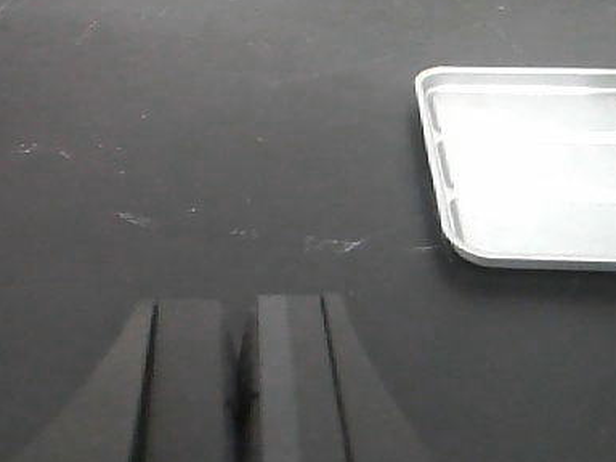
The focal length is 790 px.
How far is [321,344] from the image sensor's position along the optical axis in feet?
0.332

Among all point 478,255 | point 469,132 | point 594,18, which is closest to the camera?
point 478,255

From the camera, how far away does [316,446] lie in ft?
0.276

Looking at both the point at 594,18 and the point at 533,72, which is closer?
the point at 533,72

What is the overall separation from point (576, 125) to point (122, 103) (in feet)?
0.728

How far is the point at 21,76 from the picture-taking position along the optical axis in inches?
16.32

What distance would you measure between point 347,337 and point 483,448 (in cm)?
16.7

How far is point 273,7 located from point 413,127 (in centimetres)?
15.7

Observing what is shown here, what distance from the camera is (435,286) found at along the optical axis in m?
0.305

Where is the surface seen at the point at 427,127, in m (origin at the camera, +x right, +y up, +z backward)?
(0.055, 0.048, -0.371)

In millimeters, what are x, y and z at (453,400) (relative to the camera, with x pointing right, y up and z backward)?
(46, -54, -267)

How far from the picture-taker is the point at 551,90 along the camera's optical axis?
16.06 inches

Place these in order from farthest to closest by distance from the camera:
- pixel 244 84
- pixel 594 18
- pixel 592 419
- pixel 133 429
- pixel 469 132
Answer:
pixel 594 18
pixel 244 84
pixel 469 132
pixel 592 419
pixel 133 429

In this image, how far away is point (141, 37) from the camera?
17.97 inches

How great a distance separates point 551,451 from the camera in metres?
0.255

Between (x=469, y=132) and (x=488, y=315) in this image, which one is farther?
(x=469, y=132)

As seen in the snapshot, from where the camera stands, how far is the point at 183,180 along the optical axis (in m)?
0.347

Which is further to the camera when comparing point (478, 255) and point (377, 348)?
point (478, 255)

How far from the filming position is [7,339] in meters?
0.278

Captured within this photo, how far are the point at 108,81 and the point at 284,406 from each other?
0.356 m

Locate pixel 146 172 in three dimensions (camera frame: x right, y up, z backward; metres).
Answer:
(-0.072, 0.026, -0.351)

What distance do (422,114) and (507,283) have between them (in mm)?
102
